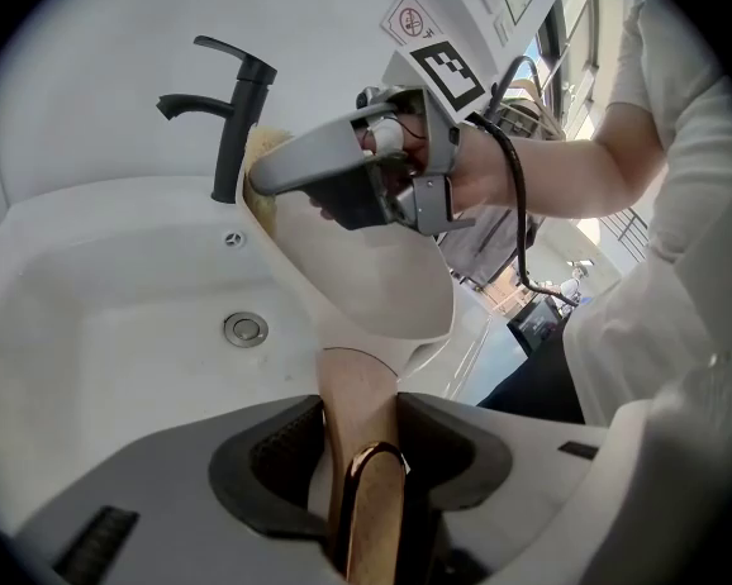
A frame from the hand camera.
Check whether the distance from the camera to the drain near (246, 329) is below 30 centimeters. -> Yes
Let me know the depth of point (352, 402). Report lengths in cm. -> About 8.6 centimeters
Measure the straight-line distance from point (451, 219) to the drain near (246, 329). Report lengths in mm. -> About 265 millimeters
